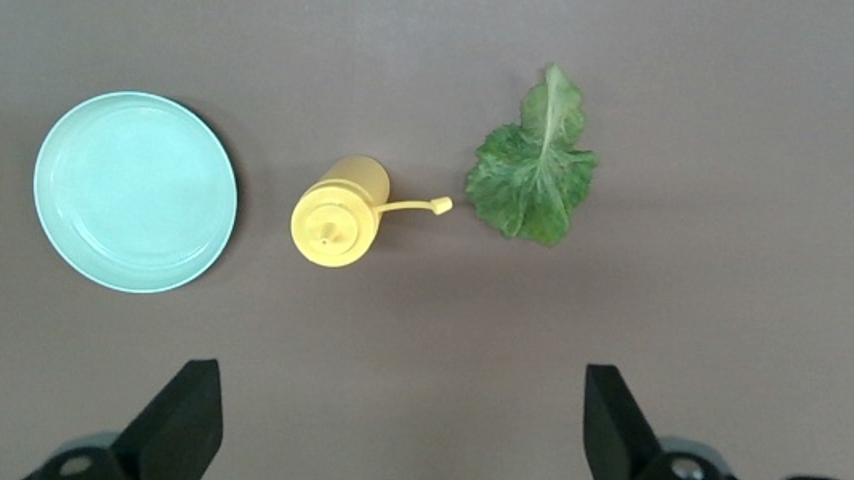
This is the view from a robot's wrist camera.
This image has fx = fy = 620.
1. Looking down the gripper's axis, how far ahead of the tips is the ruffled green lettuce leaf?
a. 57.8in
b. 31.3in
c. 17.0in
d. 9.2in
c
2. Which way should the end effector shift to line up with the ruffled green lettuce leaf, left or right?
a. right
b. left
a
